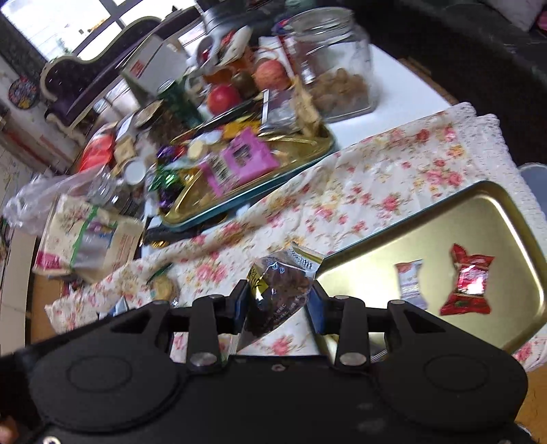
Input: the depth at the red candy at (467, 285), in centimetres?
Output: 22.3 cm or so.
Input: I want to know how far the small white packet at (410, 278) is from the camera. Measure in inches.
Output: Roughly 10.5 in from the viewpoint.
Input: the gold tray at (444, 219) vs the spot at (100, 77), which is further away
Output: The spot at (100, 77) lies farther out.
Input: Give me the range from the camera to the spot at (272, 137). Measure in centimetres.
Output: That's 37.9 cm.
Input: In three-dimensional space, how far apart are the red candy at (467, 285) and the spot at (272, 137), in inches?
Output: About 13.3 in.
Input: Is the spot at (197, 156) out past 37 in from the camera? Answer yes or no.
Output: No.
